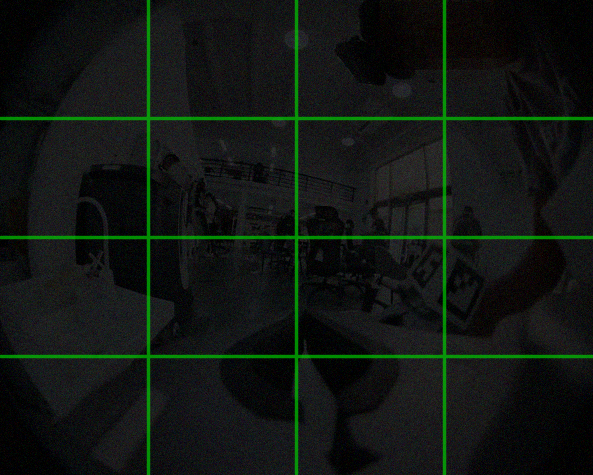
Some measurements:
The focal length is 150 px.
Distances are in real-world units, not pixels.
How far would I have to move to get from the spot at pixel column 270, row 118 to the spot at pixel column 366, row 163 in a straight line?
4.86 m
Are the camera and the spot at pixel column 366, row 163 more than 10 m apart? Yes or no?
no
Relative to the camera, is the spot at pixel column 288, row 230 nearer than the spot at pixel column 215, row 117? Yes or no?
yes
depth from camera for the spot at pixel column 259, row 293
1.82 m
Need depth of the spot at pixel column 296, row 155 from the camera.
6.33 m
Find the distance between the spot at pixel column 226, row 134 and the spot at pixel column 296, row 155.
3.31 m
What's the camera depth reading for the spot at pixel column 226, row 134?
5.41 m
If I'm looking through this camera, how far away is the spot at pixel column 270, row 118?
5.47 m
